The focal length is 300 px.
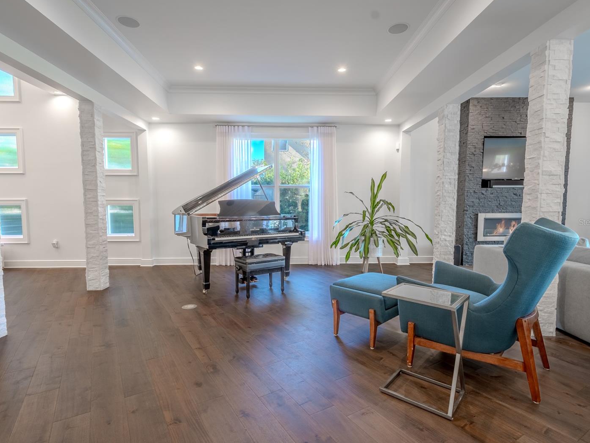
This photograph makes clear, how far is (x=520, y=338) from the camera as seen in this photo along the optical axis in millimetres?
1994

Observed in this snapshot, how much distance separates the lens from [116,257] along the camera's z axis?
570 cm

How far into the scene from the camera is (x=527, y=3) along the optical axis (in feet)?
8.00

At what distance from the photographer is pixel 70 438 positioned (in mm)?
1555

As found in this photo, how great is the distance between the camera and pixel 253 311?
11.5 ft

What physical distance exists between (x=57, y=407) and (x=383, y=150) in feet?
20.1

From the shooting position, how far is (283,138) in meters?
6.04

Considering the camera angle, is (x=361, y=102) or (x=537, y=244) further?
(x=361, y=102)

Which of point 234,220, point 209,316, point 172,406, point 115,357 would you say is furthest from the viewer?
point 234,220

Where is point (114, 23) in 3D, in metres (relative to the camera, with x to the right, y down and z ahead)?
(-1.94, -2.11, 3.09)

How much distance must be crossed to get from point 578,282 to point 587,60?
3661mm

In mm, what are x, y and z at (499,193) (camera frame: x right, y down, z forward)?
(3979, -551, 6128)

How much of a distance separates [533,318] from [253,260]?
2.93 metres

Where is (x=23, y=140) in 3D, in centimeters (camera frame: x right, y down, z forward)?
(-503, -149, 525)

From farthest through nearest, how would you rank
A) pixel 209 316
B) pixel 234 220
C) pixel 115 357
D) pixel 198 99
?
pixel 198 99, pixel 234 220, pixel 209 316, pixel 115 357

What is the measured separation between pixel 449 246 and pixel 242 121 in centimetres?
421

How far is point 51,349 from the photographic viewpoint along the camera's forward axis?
8.23 ft

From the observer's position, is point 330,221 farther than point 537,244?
Yes

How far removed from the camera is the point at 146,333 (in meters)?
2.86

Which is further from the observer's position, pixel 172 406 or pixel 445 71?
pixel 445 71

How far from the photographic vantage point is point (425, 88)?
4.16 m

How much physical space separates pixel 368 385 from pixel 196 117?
5002 millimetres

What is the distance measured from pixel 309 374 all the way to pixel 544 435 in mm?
1344
